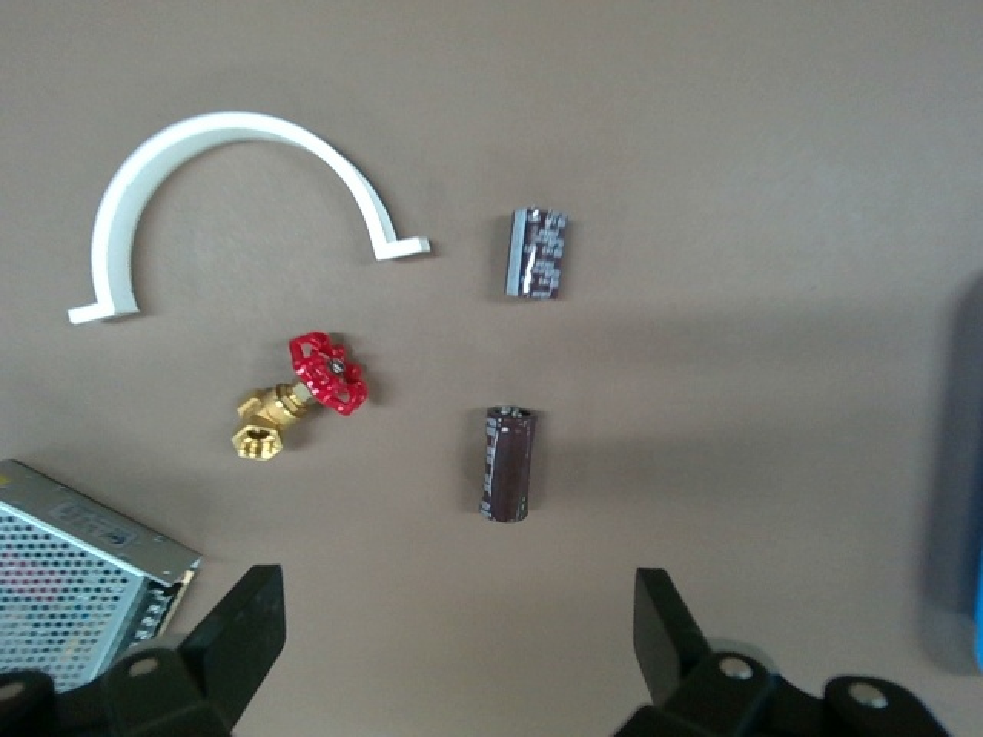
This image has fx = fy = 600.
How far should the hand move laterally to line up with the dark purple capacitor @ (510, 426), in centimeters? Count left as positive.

-1.8

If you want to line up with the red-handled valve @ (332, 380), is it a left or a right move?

left

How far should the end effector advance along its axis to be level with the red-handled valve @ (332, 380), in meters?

0.152

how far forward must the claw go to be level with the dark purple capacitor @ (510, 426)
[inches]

6.6

